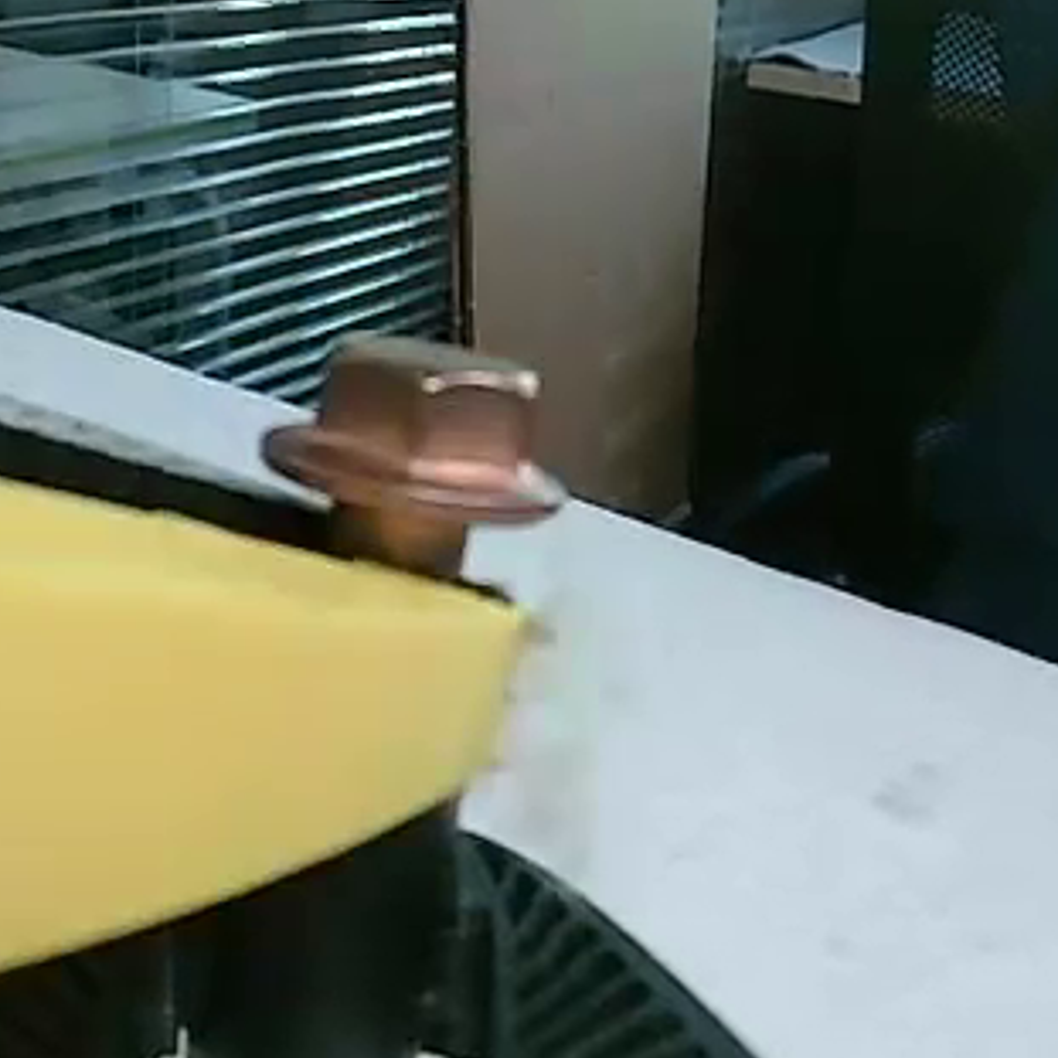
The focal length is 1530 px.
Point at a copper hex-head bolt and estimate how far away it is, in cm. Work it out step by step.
Pixel: (420, 433)
Edge pixels: (338, 347), (494, 523)
Apparent size = √((494 - 338)² + (523 - 347)²) = 235 px
Actual size ≈ 1.7 cm
Distance = focal length × actual size / apparent size = 1530 × 1.7 / 235 = 11.1 cm
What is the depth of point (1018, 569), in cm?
46.7
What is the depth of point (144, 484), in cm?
10.9
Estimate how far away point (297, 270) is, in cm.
121.8
